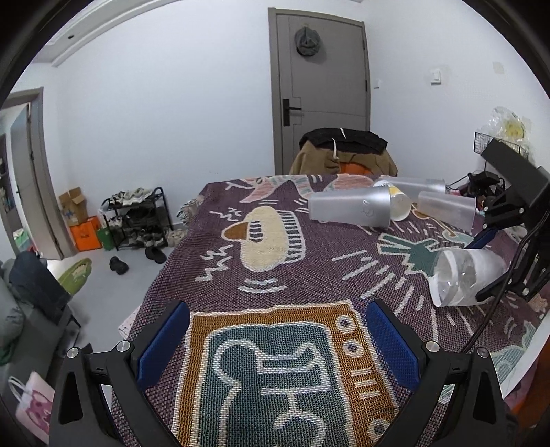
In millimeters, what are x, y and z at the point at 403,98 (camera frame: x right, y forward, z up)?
(911, 1074, 1013)

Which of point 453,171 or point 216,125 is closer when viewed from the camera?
point 453,171

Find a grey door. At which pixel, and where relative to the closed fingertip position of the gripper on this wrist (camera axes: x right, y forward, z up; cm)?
[319, 89], offset (36.2, 130.2, 129.4)

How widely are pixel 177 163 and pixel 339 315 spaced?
1.814 m

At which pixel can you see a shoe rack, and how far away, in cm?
[138, 217], 159.7 cm

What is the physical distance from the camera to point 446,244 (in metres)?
0.318

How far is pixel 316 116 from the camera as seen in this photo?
156.1 centimetres

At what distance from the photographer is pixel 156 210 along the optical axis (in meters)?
1.603

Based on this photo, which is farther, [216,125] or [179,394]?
[216,125]

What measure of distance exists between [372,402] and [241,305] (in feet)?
0.567

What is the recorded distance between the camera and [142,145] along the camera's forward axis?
1445mm

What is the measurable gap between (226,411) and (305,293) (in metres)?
0.162

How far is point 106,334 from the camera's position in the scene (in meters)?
0.896

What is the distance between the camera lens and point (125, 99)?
1183 mm

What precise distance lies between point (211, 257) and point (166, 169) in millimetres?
1682

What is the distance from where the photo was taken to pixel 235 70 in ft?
4.172

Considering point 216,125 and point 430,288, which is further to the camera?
point 216,125

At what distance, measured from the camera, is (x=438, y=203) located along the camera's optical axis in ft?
1.256

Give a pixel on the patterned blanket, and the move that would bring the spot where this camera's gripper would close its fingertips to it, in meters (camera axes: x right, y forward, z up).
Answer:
[275,258], offset (-0.002, 0.178, 0.006)

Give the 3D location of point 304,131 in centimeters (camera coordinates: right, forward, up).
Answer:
(23.3, 162.2, 90.8)
